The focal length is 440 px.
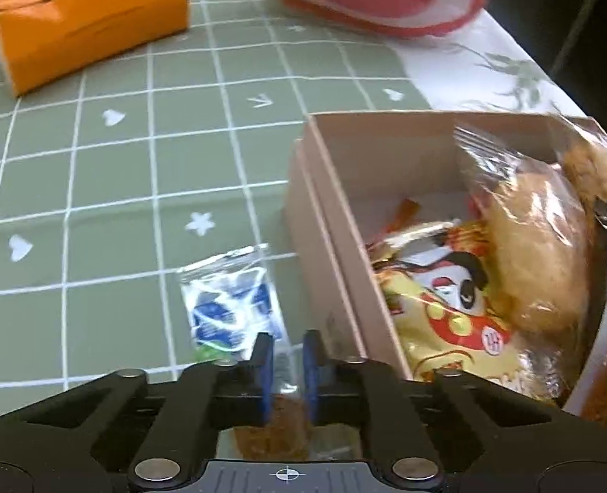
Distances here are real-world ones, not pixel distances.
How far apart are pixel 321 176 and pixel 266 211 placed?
0.066m

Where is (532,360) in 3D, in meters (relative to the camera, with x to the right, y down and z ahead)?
(0.088, 0.044, 0.148)

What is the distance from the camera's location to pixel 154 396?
8.5 centimetres

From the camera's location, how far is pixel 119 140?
0.245m

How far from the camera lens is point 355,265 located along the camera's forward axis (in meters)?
0.149

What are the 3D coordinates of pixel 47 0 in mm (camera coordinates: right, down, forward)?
(-172, -167, 224)

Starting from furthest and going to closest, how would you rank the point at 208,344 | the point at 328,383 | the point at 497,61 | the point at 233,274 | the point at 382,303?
the point at 497,61 → the point at 233,274 → the point at 208,344 → the point at 382,303 → the point at 328,383

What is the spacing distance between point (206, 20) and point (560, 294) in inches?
13.21

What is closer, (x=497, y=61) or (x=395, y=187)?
(x=395, y=187)

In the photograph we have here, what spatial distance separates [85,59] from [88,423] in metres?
0.291

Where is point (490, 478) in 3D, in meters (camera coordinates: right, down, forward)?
(0.029, 0.036, 0.056)

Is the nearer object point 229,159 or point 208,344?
point 208,344

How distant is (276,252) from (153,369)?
0.272 feet

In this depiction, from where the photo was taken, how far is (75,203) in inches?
8.49

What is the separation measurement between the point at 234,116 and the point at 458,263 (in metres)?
0.173

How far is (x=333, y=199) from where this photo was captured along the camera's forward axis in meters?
0.163

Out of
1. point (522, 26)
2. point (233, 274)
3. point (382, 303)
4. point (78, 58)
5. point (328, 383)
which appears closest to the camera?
point (328, 383)

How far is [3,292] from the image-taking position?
180 mm

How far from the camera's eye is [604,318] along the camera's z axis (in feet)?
0.487

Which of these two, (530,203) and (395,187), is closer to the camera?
(530,203)

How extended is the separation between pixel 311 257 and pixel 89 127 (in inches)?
6.69

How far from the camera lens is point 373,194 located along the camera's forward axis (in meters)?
0.233

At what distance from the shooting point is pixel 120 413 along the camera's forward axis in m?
0.074
